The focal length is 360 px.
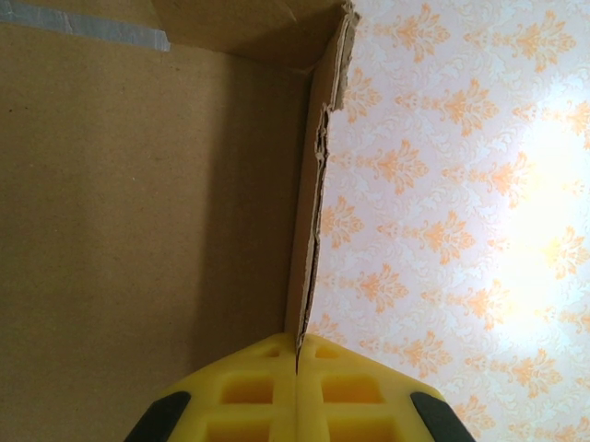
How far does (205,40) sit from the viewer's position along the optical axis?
104mm

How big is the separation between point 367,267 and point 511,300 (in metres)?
0.166

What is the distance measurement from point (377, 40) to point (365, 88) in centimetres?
5.3

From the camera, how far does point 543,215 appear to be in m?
0.391

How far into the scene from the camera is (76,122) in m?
0.105

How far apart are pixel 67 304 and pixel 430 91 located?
38.8 centimetres

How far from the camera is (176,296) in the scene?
0.117 metres

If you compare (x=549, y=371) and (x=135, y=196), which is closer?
(x=135, y=196)

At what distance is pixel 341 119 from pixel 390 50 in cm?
8.9

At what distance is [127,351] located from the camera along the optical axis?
0.117m

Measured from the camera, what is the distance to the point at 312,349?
0.268 ft

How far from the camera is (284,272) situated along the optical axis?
0.388ft

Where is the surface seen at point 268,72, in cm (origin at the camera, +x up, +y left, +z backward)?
(4.5, 0.9, -11.1)

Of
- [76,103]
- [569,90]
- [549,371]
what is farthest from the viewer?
[549,371]

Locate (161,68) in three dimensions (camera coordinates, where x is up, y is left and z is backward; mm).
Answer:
(44, 40, -105)

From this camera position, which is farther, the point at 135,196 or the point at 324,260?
the point at 324,260

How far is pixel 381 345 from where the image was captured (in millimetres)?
431

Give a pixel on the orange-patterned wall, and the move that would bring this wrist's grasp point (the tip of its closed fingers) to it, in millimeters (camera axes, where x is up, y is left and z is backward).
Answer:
(442, 184), offset (72, -160, -306)
